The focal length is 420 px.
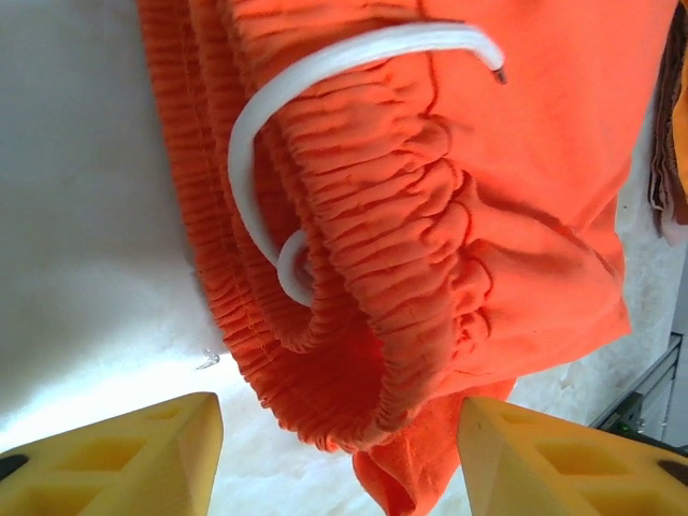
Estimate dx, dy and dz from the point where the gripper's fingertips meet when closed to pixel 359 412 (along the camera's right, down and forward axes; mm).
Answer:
(5, 4, 12)

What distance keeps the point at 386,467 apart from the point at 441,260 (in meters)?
0.088

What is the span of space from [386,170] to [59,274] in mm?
81

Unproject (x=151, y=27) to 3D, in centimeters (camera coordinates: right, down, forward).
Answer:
(-4.5, -5.7, 10.1)

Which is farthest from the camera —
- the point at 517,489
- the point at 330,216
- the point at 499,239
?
the point at 499,239

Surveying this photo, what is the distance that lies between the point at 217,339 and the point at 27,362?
48mm

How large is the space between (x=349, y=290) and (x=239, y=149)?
0.037 meters

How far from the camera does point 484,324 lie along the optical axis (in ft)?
0.359

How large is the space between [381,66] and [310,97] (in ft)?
0.056

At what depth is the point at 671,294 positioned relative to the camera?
1.776 ft

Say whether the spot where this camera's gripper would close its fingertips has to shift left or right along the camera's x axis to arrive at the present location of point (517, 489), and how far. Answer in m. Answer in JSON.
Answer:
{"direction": "right", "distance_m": 0.028}

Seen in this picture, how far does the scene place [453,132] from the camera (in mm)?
103

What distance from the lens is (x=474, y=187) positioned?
11.1cm

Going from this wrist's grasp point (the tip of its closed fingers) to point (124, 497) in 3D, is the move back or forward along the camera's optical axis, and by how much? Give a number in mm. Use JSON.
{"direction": "back", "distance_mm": 39}

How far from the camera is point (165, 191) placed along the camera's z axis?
0.113 meters

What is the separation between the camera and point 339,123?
8.5 cm

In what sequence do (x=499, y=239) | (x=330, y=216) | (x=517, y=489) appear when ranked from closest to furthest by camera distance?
(x=517, y=489), (x=330, y=216), (x=499, y=239)

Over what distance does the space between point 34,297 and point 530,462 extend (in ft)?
0.355

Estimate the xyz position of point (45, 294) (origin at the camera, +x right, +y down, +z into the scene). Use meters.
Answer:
(-0.069, 0.008, 0.100)

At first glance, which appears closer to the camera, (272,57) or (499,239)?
(272,57)

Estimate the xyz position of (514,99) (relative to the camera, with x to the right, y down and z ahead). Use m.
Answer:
(0.053, -0.048, 0.125)

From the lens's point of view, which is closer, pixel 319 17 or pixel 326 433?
pixel 319 17

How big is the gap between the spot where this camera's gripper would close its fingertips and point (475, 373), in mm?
46

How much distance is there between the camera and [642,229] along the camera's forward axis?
40.7 cm

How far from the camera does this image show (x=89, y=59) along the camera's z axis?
0.319 ft

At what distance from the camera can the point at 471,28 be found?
0.097 m

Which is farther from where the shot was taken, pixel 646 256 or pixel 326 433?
pixel 646 256
